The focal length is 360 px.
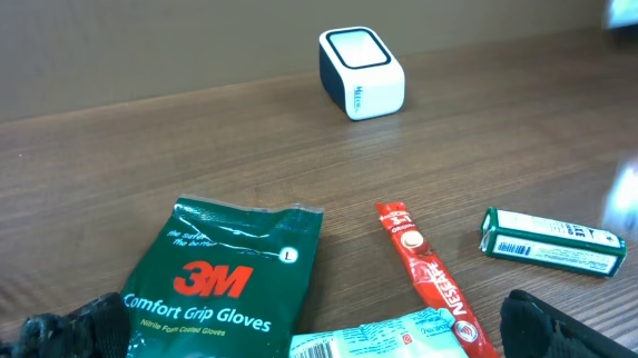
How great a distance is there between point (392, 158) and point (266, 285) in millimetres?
225

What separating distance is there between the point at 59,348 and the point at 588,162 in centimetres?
49.1

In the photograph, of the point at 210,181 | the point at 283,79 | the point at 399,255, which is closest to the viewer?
the point at 399,255

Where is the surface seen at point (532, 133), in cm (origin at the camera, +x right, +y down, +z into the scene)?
(27.1, -5.7, 45.7)

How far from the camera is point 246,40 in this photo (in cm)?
56.3

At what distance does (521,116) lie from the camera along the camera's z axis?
49.4 cm

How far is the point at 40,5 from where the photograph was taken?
1.467 feet

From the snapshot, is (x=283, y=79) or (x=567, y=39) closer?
(x=283, y=79)

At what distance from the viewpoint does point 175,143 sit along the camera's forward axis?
1.479 ft

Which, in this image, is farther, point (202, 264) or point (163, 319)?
point (202, 264)

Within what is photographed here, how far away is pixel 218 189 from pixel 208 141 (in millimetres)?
100

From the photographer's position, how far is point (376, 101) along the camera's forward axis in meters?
0.478

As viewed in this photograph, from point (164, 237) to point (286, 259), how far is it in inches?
4.24

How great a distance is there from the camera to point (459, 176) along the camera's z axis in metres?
0.390

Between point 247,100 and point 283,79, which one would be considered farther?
point 283,79

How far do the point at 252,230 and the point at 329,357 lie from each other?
0.123m

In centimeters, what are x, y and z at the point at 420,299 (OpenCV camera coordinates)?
(7.6, 9.1, 27.0)

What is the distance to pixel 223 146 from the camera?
44.4cm

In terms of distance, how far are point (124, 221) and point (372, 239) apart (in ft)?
0.768

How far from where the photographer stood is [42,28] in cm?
46.1

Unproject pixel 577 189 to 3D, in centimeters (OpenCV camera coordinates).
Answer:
(26.5, 1.1, 36.8)

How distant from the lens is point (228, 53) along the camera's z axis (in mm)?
564

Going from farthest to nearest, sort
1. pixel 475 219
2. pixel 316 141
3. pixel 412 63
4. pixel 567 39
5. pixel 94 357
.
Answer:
1. pixel 567 39
2. pixel 412 63
3. pixel 316 141
4. pixel 475 219
5. pixel 94 357
